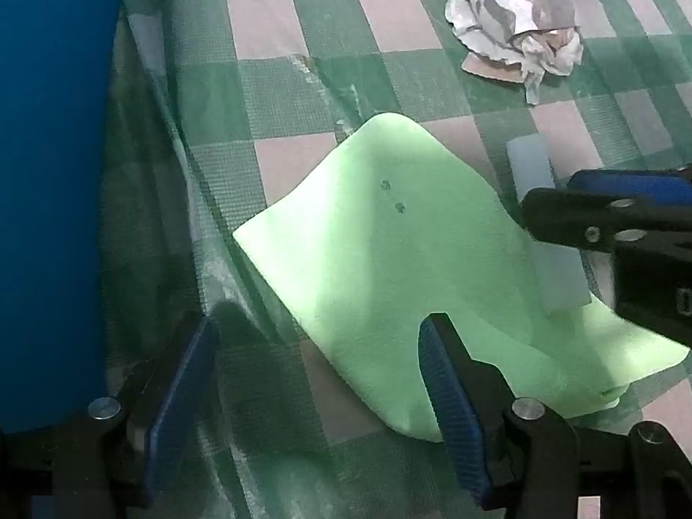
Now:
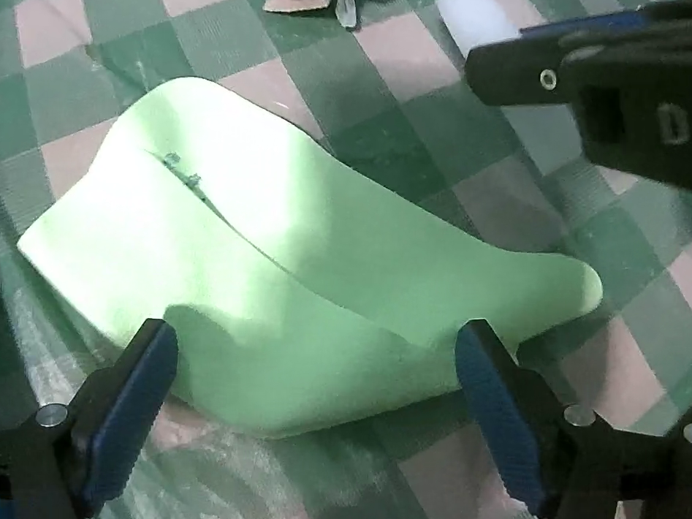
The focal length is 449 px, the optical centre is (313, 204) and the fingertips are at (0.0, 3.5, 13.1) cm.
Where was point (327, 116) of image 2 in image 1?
[506, 177]
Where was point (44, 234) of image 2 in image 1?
[266, 229]
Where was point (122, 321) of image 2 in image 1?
[326, 323]
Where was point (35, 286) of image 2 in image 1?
[241, 275]
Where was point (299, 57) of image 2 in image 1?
[487, 119]
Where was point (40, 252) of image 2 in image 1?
[257, 245]
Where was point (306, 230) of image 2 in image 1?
[485, 270]
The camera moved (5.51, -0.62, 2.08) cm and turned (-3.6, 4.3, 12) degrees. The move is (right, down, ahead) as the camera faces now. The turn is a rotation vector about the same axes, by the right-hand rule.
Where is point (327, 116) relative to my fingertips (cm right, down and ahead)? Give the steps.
Same point in image 1: (506, 177)
Lens distortion: too large to triangulate
Estimated depth ≈ 15.2 cm
Right of the camera = (x - centre x) · depth / focal length = (327 - 313) · 15.2 / 449 = 0.5 cm
Down from the camera = (y - centre y) · depth / focal length = (116 - 204) · 15.2 / 449 = -3.0 cm
From the fingertips = (right, down, depth) - fingertips = (0.5, -3.0, 15.2) - (0.0, 3.5, 13.1) = (0.5, -6.5, 2.1) cm
Is that point where the fingertips would close? no
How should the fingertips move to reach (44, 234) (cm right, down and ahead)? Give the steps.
Same point in image 1: (266, 229)
Lens distortion: too large to triangulate
Estimated depth ≈ 11.7 cm
Right of the camera ≈ -8.1 cm
Down from the camera ≈ 0.9 cm
From the fingertips = (right, down, depth) - fingertips = (-8.1, 0.9, 11.7) - (0.0, 3.5, 13.1) = (-8.1, -2.6, -1.4) cm
Is that point where the fingertips would close? no
